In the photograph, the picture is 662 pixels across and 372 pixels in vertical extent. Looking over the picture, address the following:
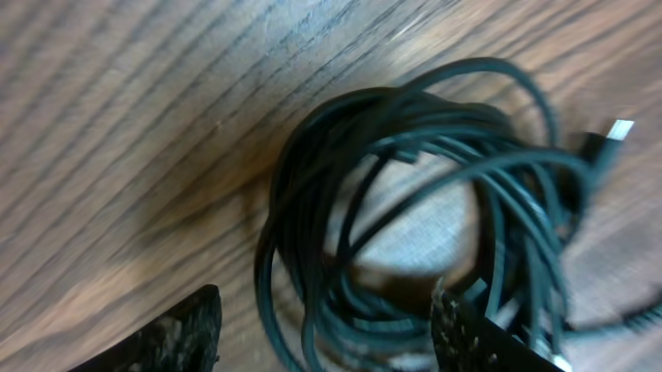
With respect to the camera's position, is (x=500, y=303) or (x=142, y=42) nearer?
(x=142, y=42)

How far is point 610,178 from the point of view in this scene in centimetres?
12.7

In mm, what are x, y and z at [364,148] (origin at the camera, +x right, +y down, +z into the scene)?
(9, -11, 97)

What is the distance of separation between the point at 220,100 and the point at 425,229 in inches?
3.38

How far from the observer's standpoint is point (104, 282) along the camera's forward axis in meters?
0.122

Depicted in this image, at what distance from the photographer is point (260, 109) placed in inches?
4.35

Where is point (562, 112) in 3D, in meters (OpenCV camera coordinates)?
(0.082, -0.027, 0.119)

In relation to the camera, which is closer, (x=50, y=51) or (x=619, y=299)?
(x=50, y=51)

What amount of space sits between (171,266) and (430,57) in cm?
11.7

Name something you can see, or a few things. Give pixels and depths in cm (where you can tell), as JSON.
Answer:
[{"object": "silvery plug", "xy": [618, 131], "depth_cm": 12.2}, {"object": "cables", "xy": [414, 196]}]

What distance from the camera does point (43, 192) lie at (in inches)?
4.40

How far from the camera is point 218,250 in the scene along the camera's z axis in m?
0.122

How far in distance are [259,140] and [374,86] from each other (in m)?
0.043

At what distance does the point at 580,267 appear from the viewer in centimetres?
13.7

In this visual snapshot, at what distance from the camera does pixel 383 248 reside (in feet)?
0.417

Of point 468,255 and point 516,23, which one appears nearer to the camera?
point 516,23

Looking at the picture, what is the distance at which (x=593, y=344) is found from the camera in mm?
149

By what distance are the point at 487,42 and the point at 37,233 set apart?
16.6 centimetres
